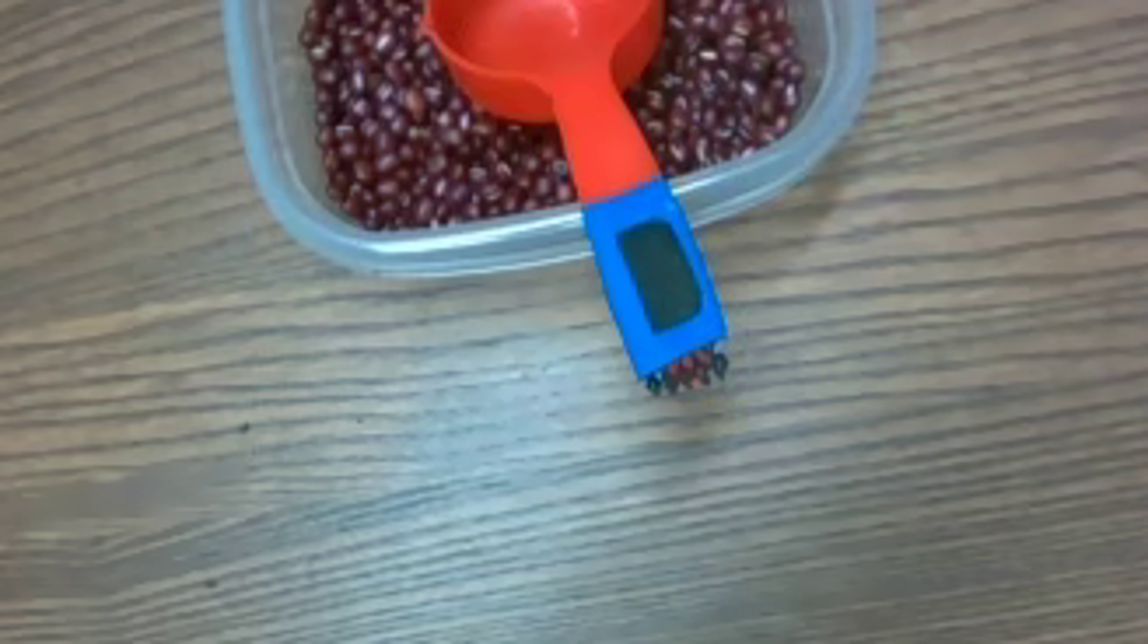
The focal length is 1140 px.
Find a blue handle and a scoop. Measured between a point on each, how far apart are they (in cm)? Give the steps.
Blue handle: pixel (652, 264), depth ≈ 26.0 cm
Scoop: pixel (544, 12), depth ≈ 33.0 cm
Gap across the image ≈ 8.5 cm
Depth gap = 33.0 - 26.0 = 7.0 cm
Total distance = √(gap across the image² + depth gap²) = √(8.5² + 7.0²) = 11.0 cm
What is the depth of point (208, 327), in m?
0.371
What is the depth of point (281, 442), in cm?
36.5
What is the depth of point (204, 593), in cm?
36.6
